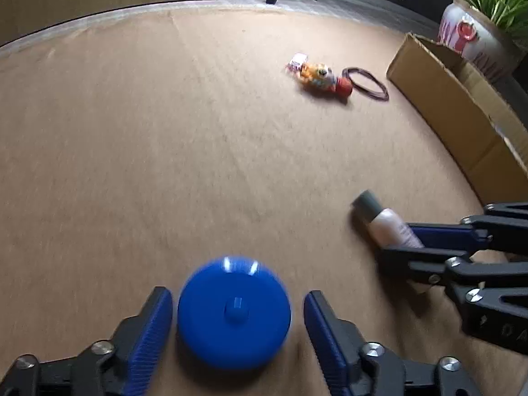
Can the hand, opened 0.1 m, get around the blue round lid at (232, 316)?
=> Yes.
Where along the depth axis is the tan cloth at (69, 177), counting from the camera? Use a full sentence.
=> The camera depth at the tan cloth at (69, 177) is 0.144 m.
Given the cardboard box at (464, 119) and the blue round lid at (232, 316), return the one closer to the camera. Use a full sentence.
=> Between the cardboard box at (464, 119) and the blue round lid at (232, 316), the one closer to the camera is the blue round lid.
